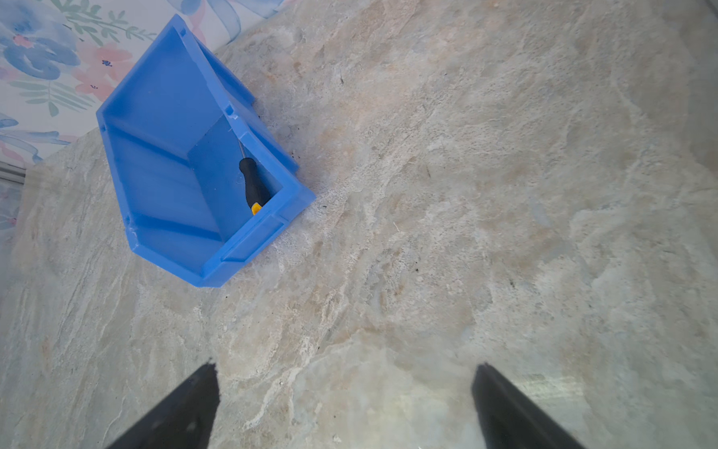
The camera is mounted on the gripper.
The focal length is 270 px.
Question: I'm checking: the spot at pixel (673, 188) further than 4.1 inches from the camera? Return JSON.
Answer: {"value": true}

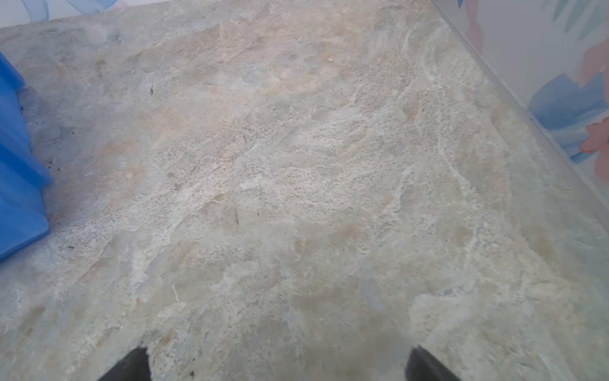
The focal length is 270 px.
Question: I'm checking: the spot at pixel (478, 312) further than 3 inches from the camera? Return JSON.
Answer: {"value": true}

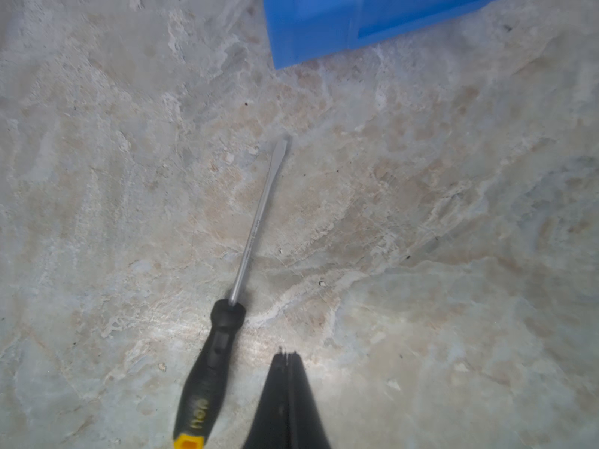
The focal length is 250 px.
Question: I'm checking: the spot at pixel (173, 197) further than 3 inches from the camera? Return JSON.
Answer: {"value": true}

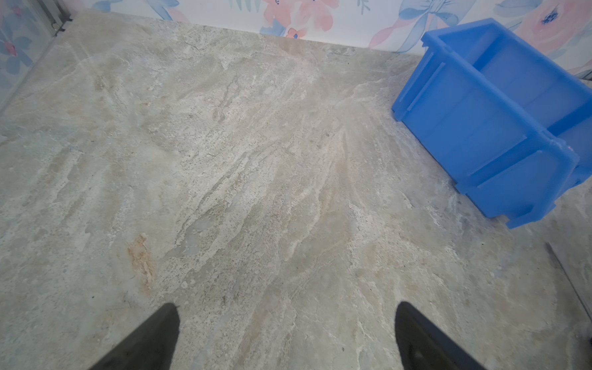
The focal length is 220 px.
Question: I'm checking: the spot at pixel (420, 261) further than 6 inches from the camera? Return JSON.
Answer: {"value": true}

